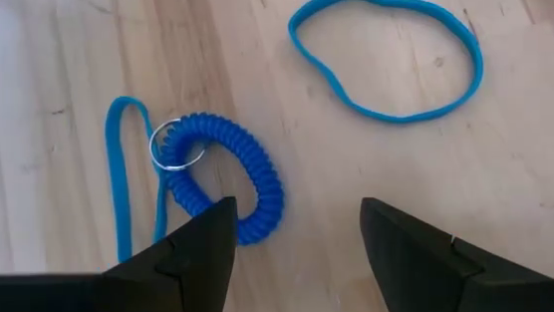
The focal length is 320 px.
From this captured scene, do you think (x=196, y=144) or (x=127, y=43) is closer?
(x=196, y=144)

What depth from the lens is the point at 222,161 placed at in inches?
5.33

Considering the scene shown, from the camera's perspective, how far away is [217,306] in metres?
0.084

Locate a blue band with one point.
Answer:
(388, 64)

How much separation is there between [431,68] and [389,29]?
0.021 m

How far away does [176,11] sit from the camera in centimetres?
15.2

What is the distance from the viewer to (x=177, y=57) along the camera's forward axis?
5.86 inches

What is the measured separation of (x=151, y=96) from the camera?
151mm

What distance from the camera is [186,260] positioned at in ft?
0.211

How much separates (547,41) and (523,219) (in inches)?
2.24

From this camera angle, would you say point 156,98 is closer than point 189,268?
No

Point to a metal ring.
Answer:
[177,167]

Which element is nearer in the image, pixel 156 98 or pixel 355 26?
pixel 355 26

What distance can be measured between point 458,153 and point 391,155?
21 millimetres

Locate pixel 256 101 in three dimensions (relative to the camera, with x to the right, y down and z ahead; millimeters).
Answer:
(-8, -23, 133)

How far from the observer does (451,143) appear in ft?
0.356

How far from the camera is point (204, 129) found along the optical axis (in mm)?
128

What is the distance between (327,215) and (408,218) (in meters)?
0.037

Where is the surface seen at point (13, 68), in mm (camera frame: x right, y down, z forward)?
(-156, -52, 187)
